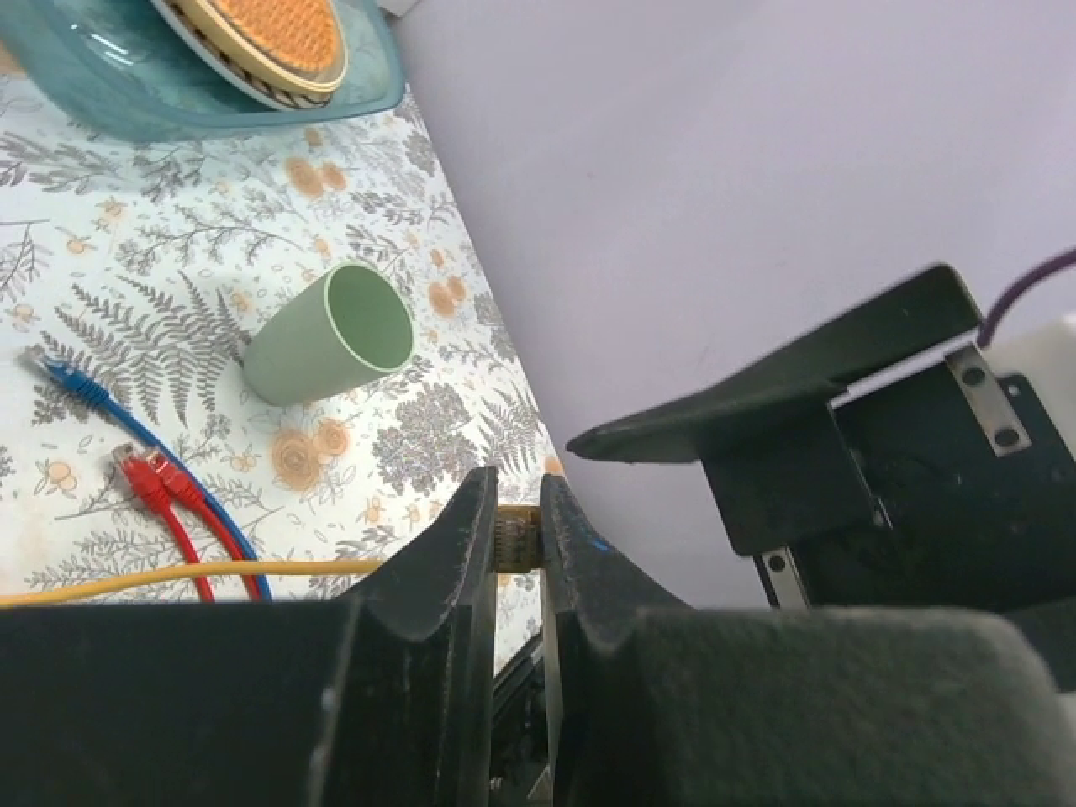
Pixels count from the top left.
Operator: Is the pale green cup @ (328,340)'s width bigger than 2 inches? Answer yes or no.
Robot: yes
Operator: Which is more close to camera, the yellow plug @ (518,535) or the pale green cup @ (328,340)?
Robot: the yellow plug
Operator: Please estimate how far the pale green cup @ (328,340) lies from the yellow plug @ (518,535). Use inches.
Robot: 11.9 inches
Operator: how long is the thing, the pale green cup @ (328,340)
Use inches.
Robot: 4.7 inches
